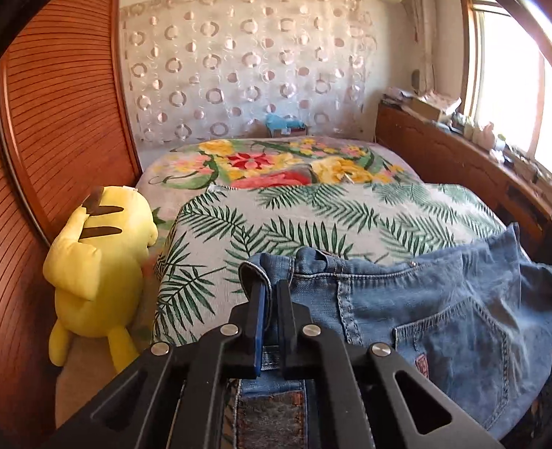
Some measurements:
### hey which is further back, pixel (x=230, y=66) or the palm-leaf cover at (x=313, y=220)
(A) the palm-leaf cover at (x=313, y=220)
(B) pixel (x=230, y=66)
(B)

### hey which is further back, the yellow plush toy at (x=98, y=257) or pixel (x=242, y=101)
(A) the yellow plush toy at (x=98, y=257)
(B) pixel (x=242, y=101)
(B)

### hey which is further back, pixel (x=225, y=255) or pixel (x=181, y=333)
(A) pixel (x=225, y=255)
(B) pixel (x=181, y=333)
(A)

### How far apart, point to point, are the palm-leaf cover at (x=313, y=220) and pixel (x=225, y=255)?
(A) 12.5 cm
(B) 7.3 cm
(A)

